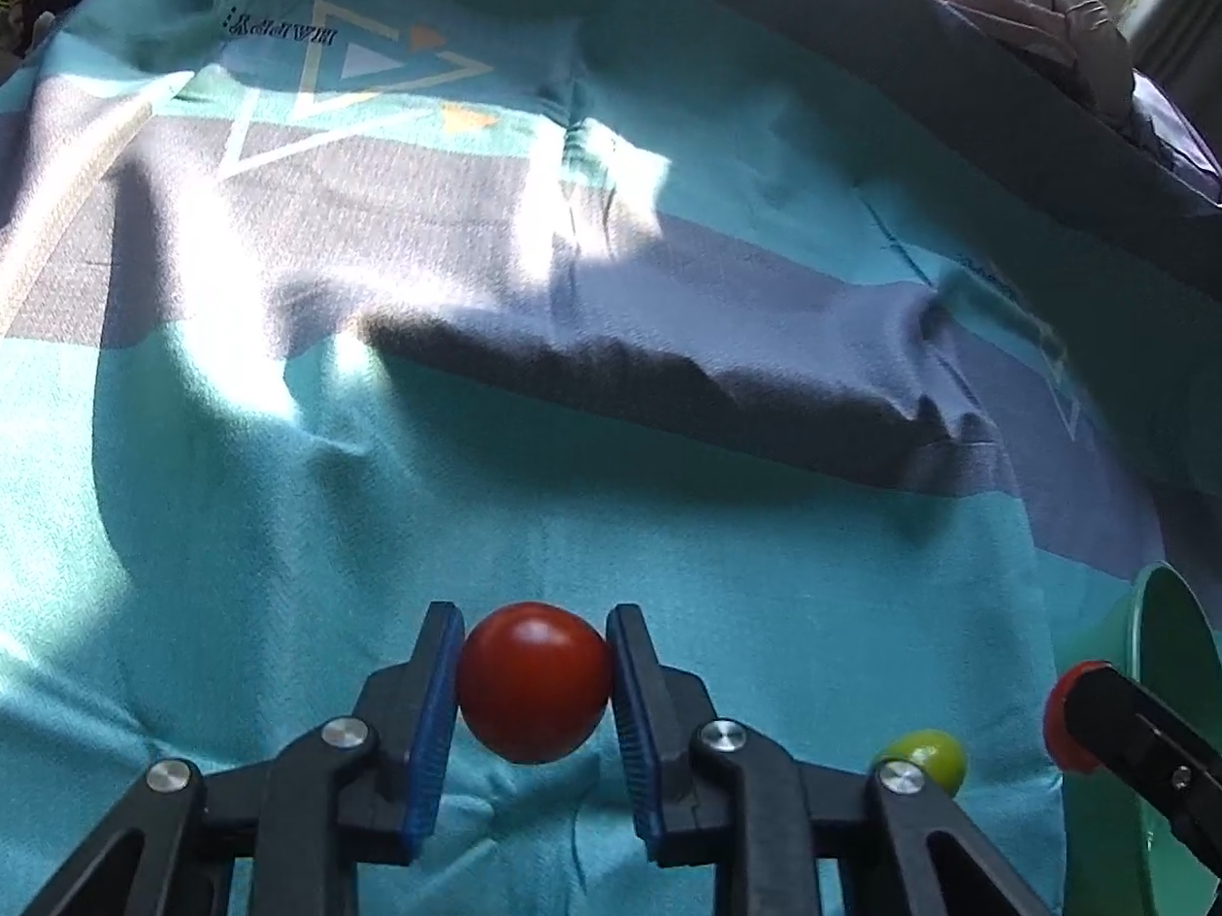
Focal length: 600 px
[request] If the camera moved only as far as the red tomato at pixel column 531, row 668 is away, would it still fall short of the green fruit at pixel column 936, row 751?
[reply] Yes
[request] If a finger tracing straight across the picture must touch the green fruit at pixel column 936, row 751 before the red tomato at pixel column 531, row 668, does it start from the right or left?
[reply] Right
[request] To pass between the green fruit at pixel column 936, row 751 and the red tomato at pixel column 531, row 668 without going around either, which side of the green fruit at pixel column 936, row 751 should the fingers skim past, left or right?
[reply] Left
